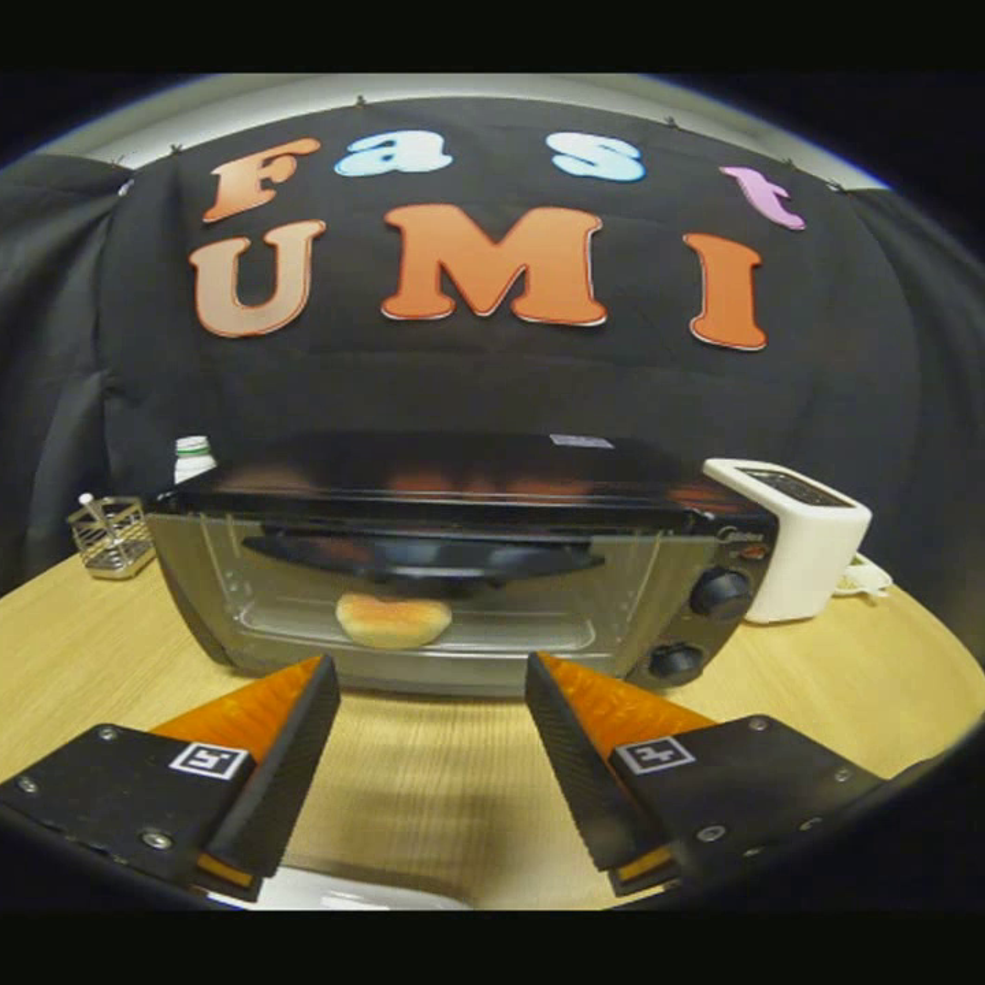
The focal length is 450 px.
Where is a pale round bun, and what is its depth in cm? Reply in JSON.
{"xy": [393, 619], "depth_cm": 26.5}
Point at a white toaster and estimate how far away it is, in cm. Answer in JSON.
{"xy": [799, 547], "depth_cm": 29.2}
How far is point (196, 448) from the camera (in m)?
0.458
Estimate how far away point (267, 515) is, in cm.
25.2
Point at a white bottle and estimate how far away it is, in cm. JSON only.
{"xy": [194, 458], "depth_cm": 45.3}
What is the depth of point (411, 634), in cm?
26.8
